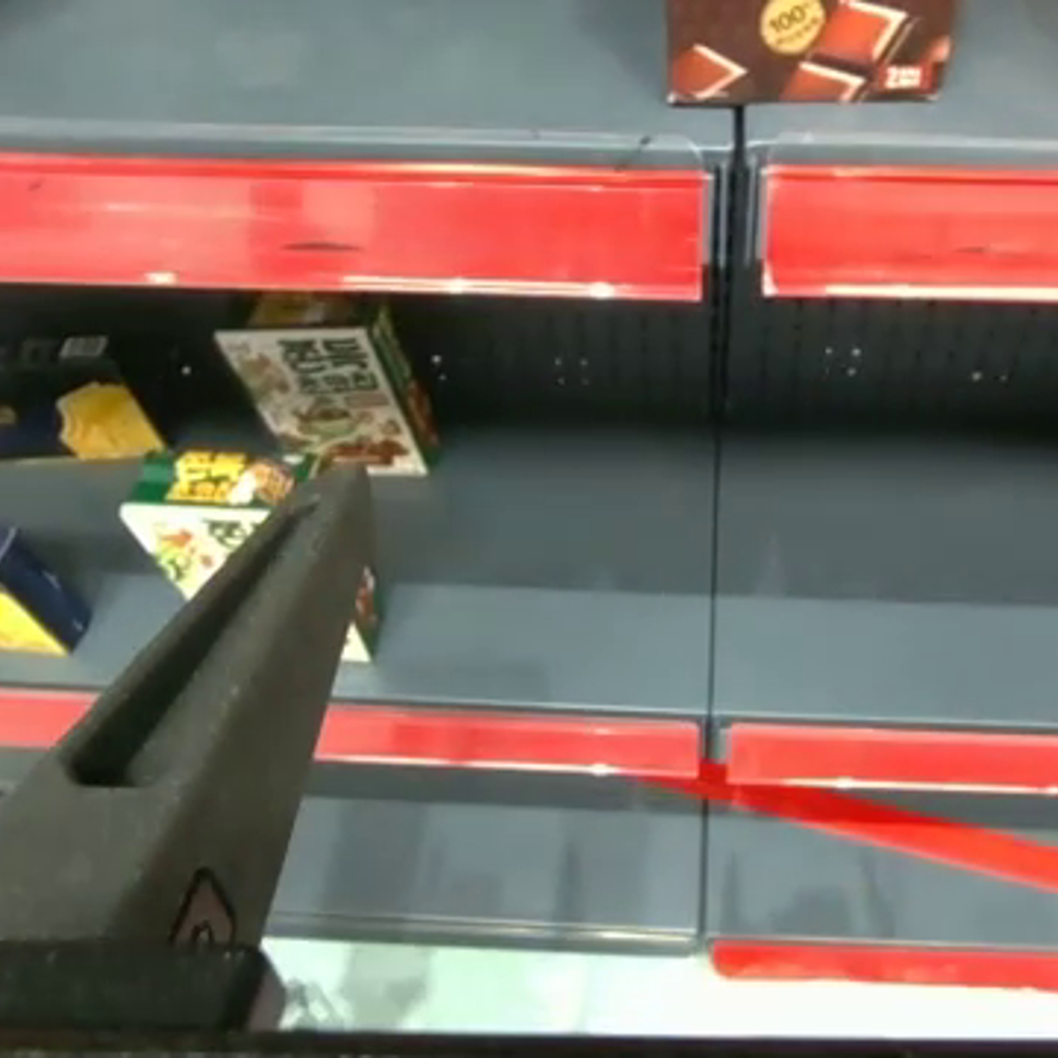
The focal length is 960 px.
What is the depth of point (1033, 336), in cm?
73.3
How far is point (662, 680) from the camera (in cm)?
66.5
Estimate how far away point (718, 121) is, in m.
0.318
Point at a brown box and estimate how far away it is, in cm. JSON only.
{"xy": [759, 48], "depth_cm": 30.7}
